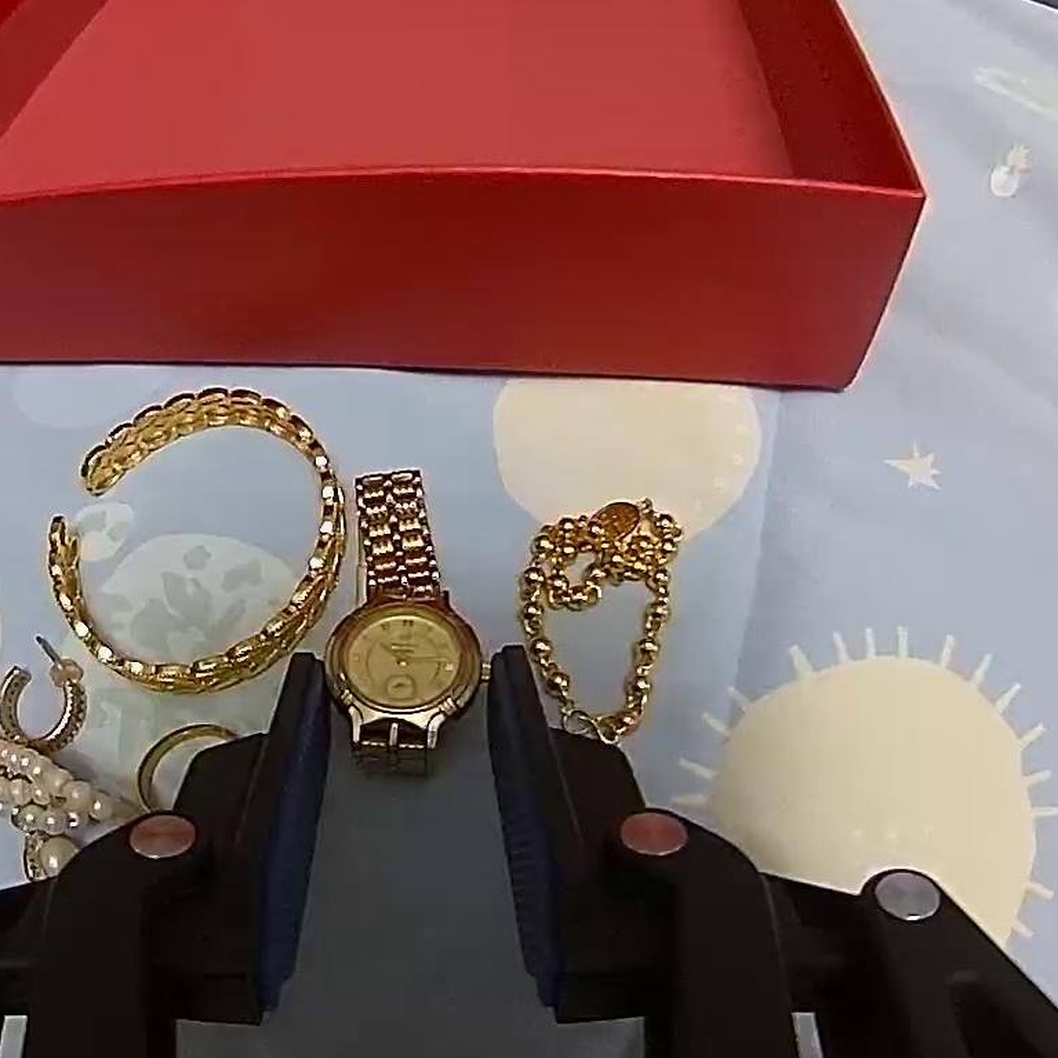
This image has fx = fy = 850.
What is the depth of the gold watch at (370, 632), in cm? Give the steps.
True size ≈ 1.9 cm
Opposite edges: (328, 647), (449, 605)
Apparent size = √((449 - 328)² + (647 - 605)²) = 128 px
Distance = focal length × true size / apparent size = 850 × 1.9 / 128 = 12.6 cm
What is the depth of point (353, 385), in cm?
16.7
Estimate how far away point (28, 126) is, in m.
0.24
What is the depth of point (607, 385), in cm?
15.9
